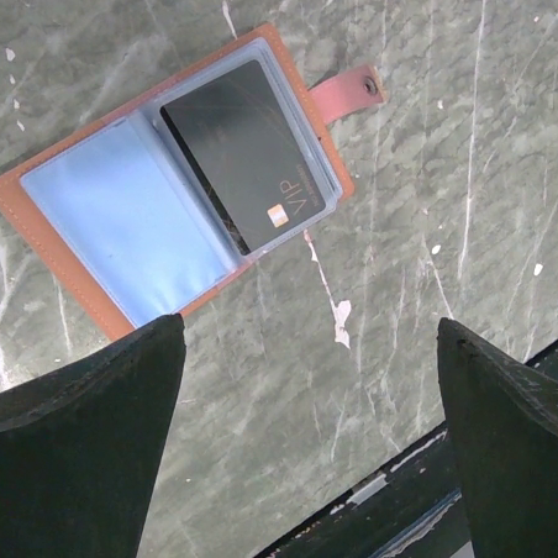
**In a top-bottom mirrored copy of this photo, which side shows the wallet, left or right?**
left

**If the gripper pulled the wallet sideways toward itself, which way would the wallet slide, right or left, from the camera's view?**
right

